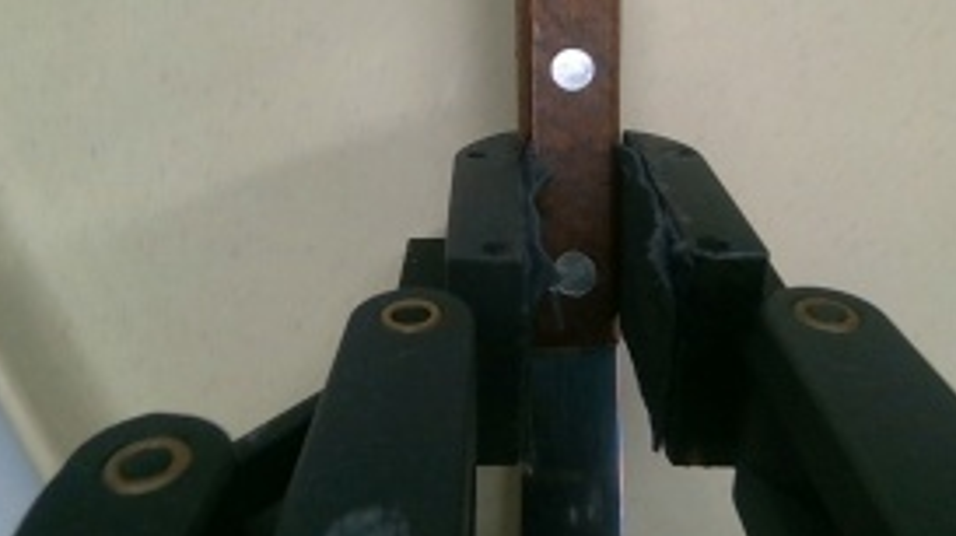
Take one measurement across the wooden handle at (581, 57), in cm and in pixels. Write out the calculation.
True size: about 1.2 cm
Endpoints: (520, 57), (618, 57)
Apparent size = 618 - 520 = 98 px
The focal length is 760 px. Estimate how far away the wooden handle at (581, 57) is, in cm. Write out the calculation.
Distance = focal length * true size / apparent size = 760 * 1.2 / 98 = 9.3 cm
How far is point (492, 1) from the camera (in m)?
0.128
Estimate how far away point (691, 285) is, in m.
0.073
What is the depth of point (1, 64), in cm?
11.1
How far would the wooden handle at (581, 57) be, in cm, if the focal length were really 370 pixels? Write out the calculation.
Distance = focal length * true size / apparent size = 370 * 1.2 / 98 = 4.5 cm
